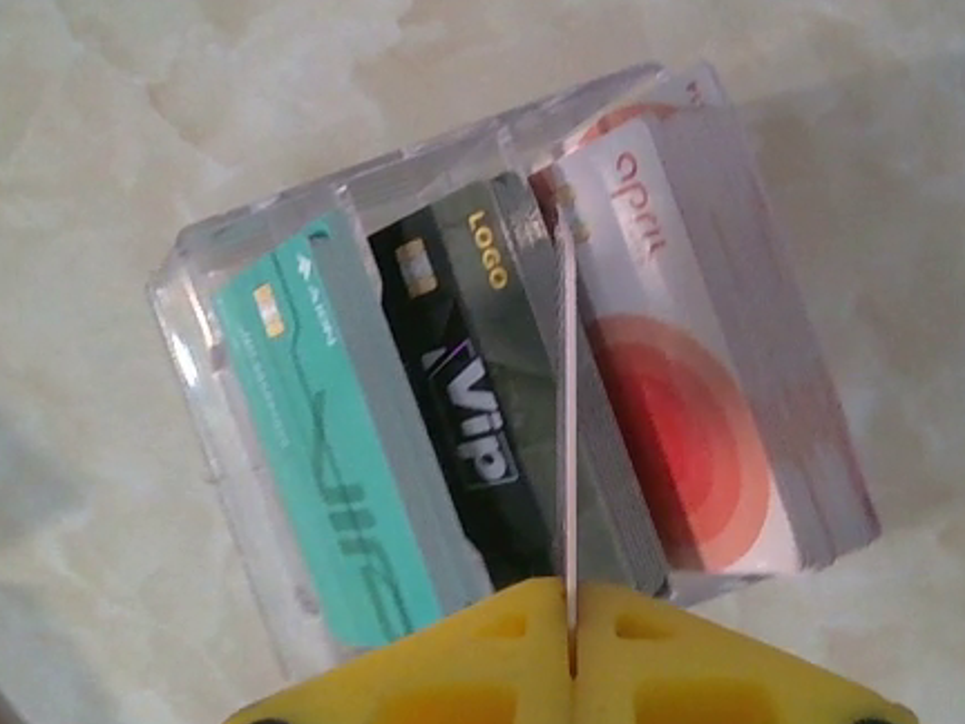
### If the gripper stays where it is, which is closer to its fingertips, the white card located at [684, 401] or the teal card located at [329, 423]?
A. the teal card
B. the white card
B

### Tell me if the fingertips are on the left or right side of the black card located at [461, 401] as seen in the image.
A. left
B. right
B

